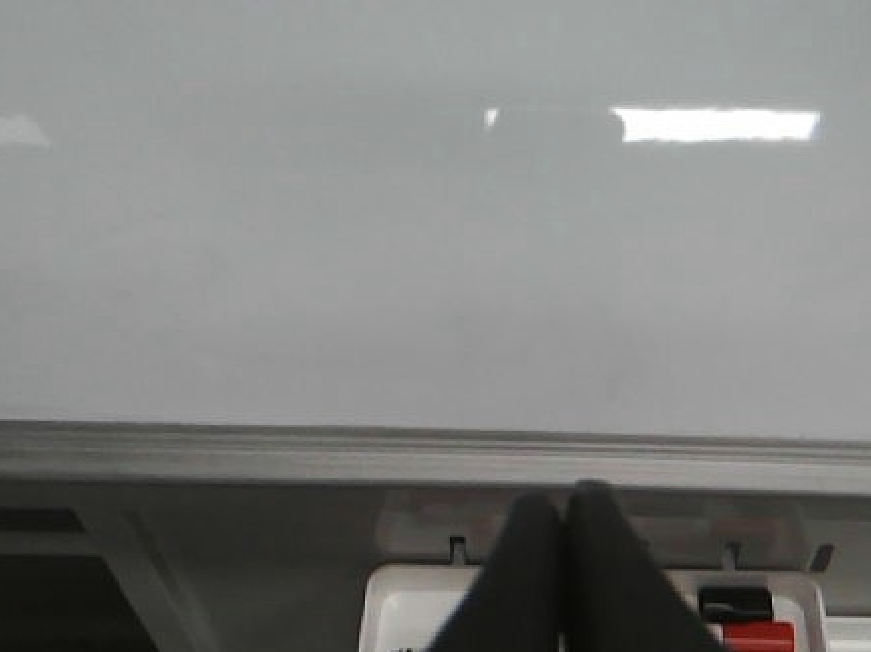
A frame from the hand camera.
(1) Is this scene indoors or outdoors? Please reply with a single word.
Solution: Indoors
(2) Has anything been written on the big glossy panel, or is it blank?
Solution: It's blank
(3) Say how far the tool tip is from the rail at (559, 461). Reply in plain English.
Solution: About 19.2 cm straight-line.
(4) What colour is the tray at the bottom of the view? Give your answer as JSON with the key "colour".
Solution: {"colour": "white"}
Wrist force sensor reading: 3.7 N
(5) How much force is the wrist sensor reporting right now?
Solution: 3.7 N
